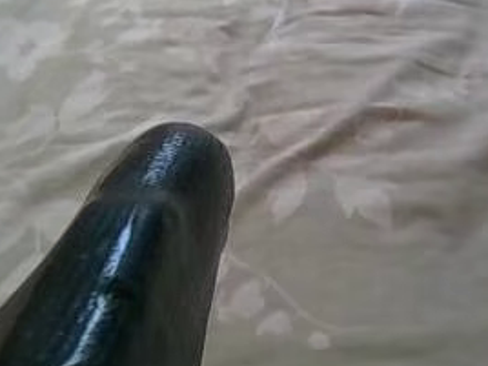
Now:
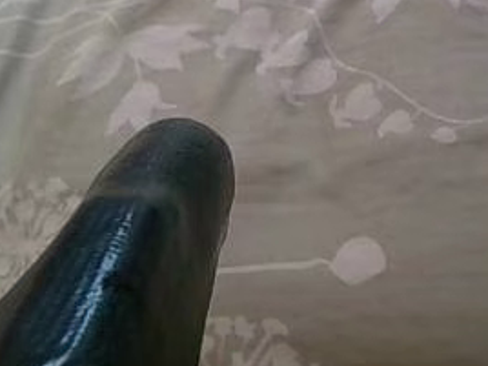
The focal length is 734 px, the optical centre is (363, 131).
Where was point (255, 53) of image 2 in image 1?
hidden
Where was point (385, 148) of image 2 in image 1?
[260, 346]
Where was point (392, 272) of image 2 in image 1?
out of view
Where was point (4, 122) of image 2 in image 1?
out of view
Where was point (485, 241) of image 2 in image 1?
out of view
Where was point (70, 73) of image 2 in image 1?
out of view
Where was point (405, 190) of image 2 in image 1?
out of view
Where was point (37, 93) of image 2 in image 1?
out of view
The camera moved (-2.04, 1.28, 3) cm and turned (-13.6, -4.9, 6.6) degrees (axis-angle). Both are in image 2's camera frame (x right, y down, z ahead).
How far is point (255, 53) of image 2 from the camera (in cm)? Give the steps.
In image 1: hidden, so can't triangulate
Depth by eye ≈ 36.4 cm
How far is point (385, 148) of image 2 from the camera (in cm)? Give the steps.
In image 1: (260, 346)
Lens distortion: small
Without the rotation = (260, 346) rotated by (13.6, 4.9, -6.6) degrees = (341, 172)
Parallax in x = 341 - 385 = -44 px
Pixels from centre = 341 - 363 = -22 px
Depth = (focal length · move right - pixels from centre · move ahead) / parallax = (734 · (-2.04) - (-22) · 3) / (-44) = (-1497.36 - (-66)) / (-44) = -1431.36 / (-44) = 32.5 cm
